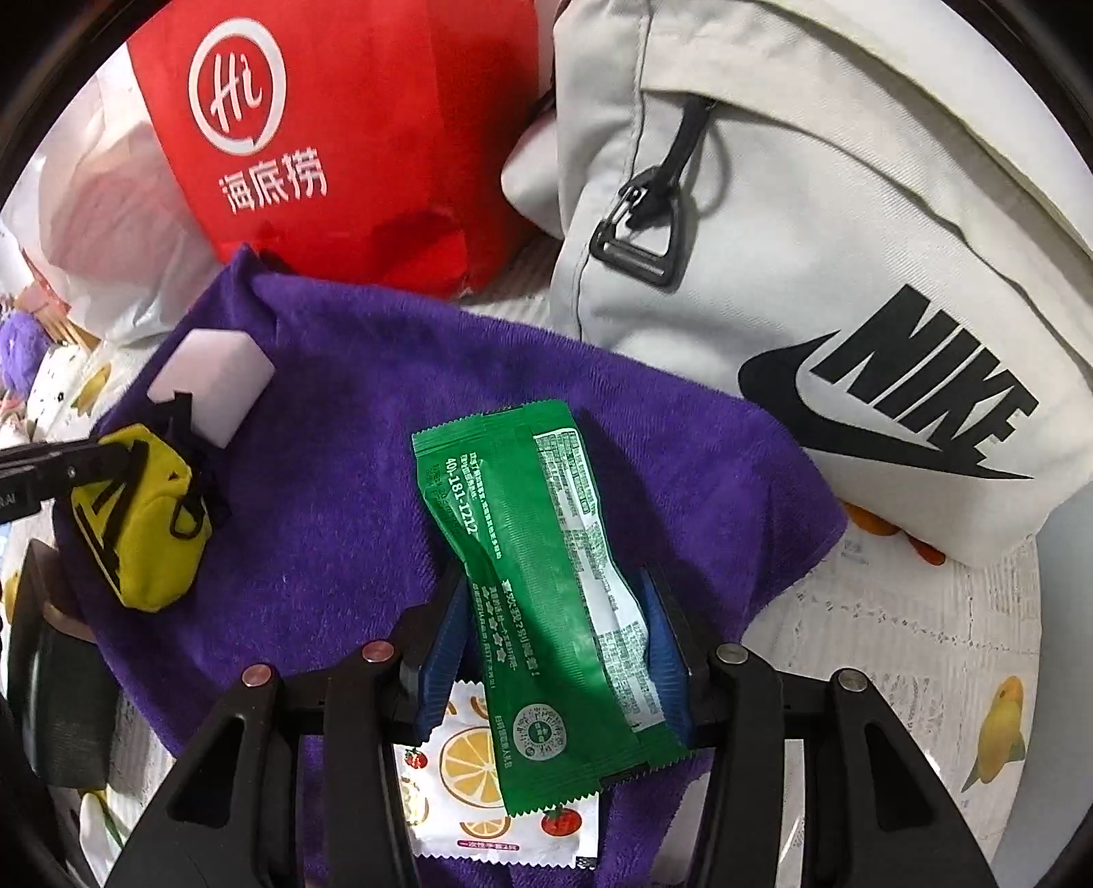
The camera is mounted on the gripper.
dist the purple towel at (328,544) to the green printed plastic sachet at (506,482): 8 centimetres
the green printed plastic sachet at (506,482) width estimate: 4 centimetres
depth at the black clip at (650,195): 11 centimetres
